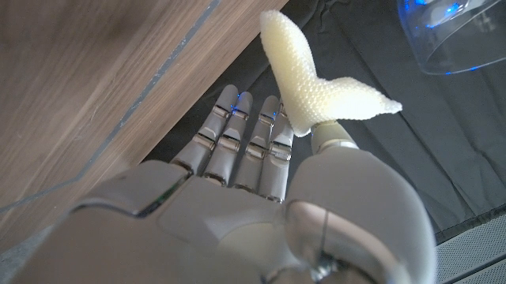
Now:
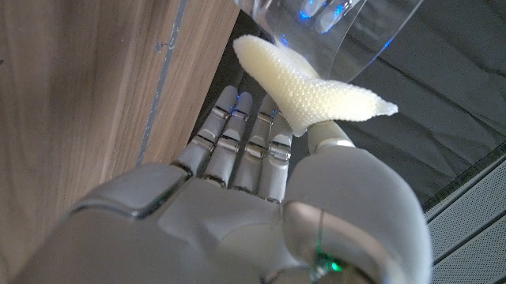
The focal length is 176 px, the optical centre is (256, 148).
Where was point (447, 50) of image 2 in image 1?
[455, 116]
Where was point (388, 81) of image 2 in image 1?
[398, 126]
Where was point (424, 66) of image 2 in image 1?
[432, 124]
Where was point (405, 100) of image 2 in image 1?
[407, 149]
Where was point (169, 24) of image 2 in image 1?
out of view
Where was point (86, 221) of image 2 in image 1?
on the gripper
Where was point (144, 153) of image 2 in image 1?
[141, 103]
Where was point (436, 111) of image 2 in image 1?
[430, 169]
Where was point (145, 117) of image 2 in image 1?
[161, 61]
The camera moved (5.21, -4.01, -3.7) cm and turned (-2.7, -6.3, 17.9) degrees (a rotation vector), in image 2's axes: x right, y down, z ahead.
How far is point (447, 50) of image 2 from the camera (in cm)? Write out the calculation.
In image 1: (455, 116)
Lens distortion: small, but non-square pixels can throw off triangulation
Depth: about 45.6 cm
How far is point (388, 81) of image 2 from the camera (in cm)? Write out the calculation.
In image 1: (398, 126)
Lens distortion: small, but non-square pixels can throw off triangulation
Depth: about 49.8 cm
